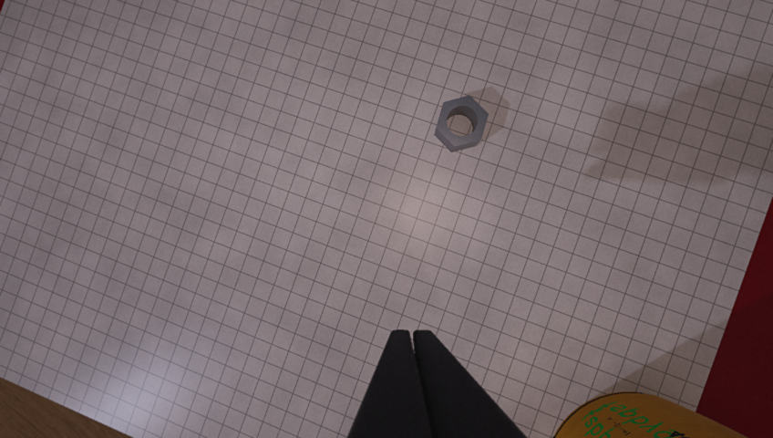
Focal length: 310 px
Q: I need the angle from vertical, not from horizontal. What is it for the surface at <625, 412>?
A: 8°
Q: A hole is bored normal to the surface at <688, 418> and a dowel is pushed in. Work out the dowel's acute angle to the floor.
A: 7°
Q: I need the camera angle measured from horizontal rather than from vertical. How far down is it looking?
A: 86°
